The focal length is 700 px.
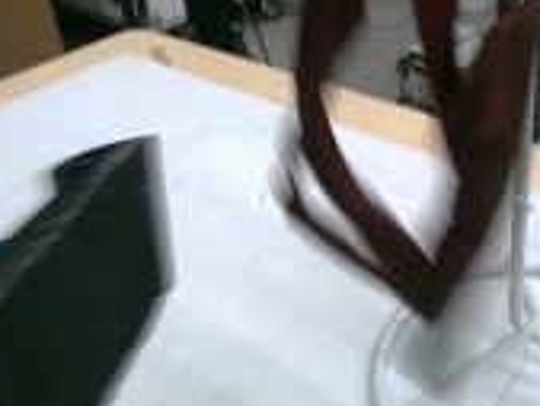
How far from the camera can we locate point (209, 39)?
5.176 ft

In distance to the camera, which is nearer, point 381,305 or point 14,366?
point 14,366

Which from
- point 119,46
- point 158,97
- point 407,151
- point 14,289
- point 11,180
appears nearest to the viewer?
point 14,289

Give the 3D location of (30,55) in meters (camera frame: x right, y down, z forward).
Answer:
(-0.669, -0.422, 2.070)

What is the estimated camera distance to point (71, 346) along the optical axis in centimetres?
8.0

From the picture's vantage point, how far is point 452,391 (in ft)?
0.94

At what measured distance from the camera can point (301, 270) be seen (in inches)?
14.43

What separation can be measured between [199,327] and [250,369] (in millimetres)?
40

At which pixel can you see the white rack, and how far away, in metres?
(538,385), 0.281 metres

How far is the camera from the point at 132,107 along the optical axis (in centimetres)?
55.9

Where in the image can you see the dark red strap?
(484, 142)

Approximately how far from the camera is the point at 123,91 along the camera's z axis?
23.14 inches

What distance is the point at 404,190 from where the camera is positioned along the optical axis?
16.13 inches

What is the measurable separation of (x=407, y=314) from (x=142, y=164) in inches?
9.81

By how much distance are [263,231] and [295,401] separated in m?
0.12

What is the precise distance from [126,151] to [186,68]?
22.89 inches

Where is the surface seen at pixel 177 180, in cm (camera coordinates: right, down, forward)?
(-5.7, -1.5, 46.0)

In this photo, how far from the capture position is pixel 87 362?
8.3 cm

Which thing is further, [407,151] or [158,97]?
[158,97]
